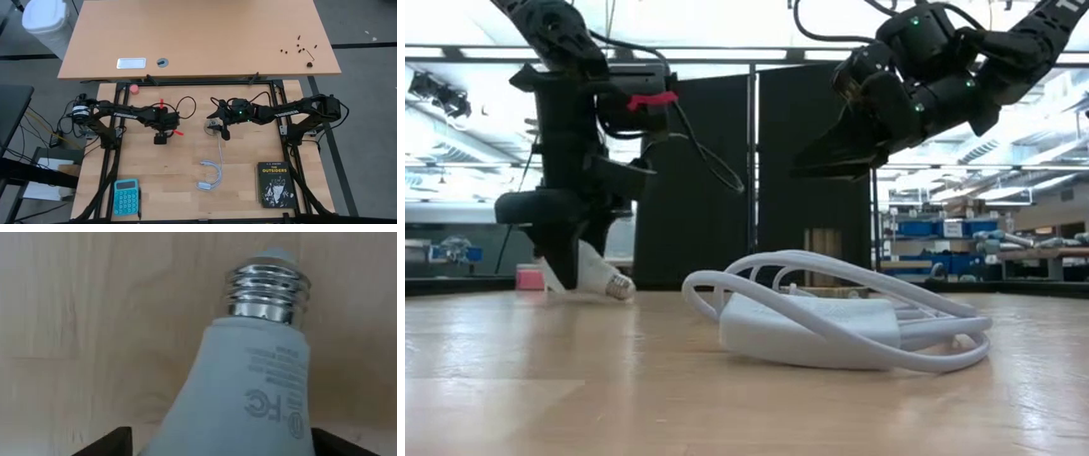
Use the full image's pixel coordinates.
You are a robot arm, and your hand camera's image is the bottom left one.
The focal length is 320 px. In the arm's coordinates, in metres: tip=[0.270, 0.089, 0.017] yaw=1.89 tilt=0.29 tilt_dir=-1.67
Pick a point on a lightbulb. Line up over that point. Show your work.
Lightbulb: pixel (238, 443)
Spot straight below the gripper: (220, 441)
Offset right in the picture ~ 0.010 m
Offset up in the picture ~ 0.014 m
Picture right, in the arm's axes = (cos(yaw), sin(yaw)) = (cos(1.89), sin(1.89)) = (-0.314, 0.949)
Picture up, in the arm's axes = (-sin(yaw), cos(yaw)) = (-0.949, -0.314)
Move = offset right * picture right + offset up * picture up = 0.010 * (-0.314, 0.949) + 0.014 * (-0.949, -0.314) = (-0.016, 0.005) m
Target = tip + move = (0.270, 0.089) + (-0.016, 0.005) = (0.254, 0.094) m
Length of the move = sqrt((-0.016)**2 + 0.005**2) = 0.017 m
Lined up before the move (within 0.02 m)? 0.017 < 0.02, so yes
